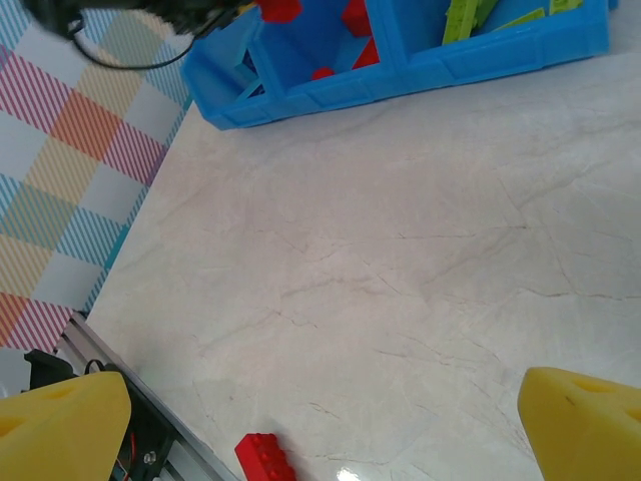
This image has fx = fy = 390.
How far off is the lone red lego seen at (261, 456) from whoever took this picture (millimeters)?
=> 315 millimeters.
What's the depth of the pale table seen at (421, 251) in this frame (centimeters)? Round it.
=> 33 centimeters.
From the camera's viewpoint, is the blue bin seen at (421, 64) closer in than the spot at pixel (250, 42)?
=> Yes.
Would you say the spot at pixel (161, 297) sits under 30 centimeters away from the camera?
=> No.
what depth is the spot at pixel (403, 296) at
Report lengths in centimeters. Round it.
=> 32 centimeters.
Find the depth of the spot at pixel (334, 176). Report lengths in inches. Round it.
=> 17 inches.
